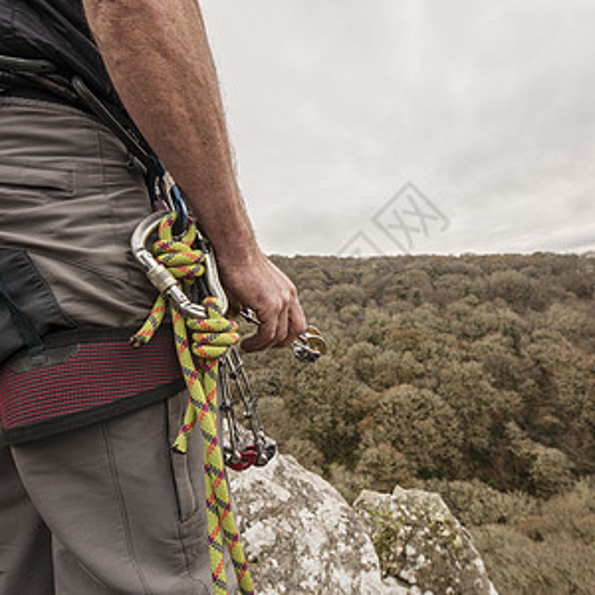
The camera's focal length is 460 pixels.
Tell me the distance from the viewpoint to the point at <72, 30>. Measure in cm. 52.7 centimetres.
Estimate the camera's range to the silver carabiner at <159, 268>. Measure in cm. Its depth is about 47.3 centimetres.
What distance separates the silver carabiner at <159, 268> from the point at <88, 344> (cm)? About 10.5 centimetres apart.
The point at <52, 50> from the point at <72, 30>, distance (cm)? 3.7 centimetres or so.
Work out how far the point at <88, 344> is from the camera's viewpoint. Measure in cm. About 46.7 centimetres.
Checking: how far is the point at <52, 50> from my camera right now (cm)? It's roughly 51.1 centimetres from the lens.
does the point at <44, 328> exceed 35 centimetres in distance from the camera yes
